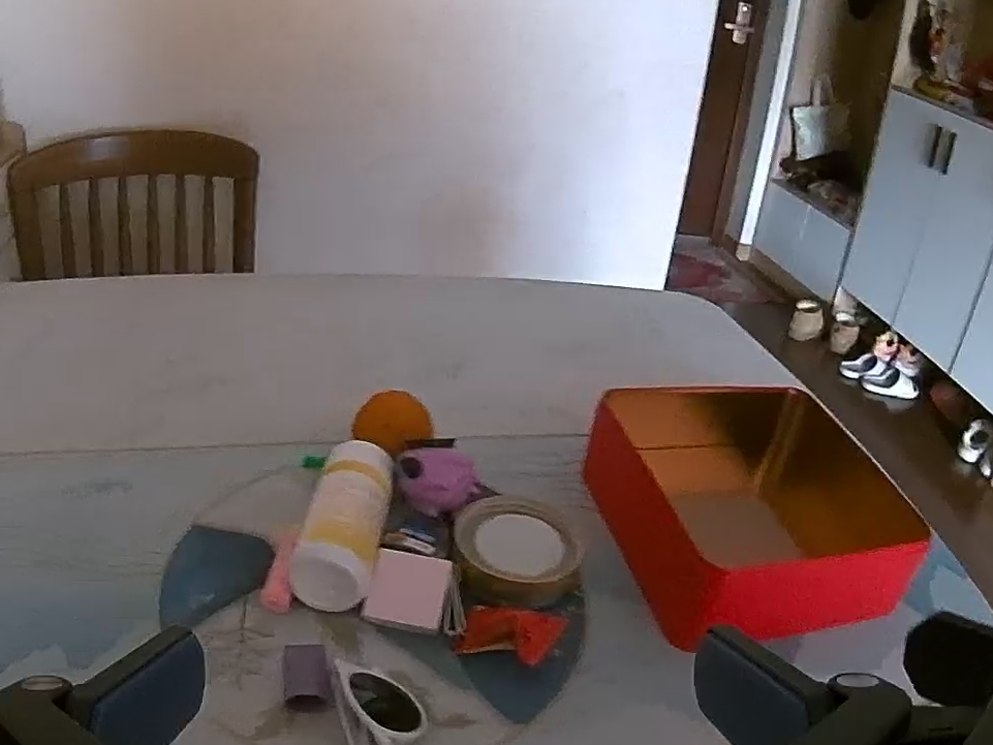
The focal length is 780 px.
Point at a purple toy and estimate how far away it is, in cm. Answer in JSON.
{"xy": [439, 479], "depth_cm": 45.8}
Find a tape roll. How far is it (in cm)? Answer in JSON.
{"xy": [519, 552], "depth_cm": 44.2}
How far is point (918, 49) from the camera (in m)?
2.051
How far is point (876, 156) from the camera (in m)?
2.281
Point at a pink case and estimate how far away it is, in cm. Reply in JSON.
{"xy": [408, 593], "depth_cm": 41.4}
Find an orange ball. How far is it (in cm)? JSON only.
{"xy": [393, 417], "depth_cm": 49.4}
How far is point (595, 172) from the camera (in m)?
1.419
